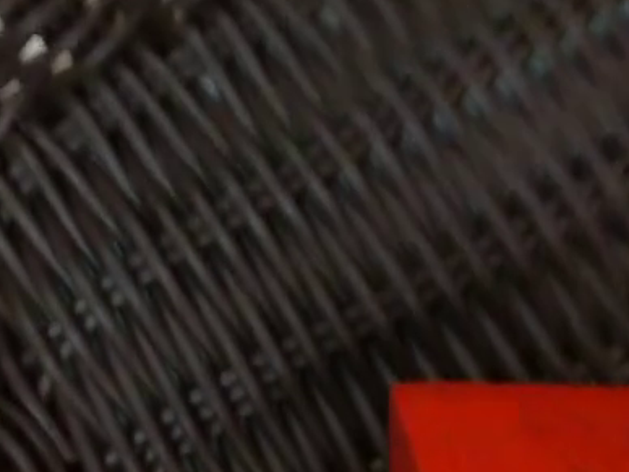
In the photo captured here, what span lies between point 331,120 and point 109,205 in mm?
37

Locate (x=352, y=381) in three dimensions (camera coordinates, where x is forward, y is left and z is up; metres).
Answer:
(0.153, -0.006, -0.023)

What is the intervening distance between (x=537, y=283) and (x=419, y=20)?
0.04m

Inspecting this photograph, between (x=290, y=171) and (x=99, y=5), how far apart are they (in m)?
0.04

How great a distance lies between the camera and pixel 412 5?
0.16 metres

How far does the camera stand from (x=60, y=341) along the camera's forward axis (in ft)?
0.50

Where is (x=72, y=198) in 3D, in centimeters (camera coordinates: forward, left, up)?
(15.6, 3.9, 0.6)

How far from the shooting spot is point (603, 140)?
15.6 centimetres

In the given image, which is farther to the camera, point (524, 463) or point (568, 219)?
point (568, 219)

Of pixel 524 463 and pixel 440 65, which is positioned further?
pixel 440 65

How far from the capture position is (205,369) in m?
0.15

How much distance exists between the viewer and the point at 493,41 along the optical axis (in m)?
0.16

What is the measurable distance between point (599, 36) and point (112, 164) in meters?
0.08

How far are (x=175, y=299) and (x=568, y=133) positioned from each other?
0.213 feet

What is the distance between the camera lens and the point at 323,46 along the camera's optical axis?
0.517 feet

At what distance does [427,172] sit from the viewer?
156 millimetres

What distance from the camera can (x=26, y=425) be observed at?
0.488 ft

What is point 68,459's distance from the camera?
0.15m

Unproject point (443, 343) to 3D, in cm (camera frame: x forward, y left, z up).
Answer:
(15.3, -2.0, -1.6)
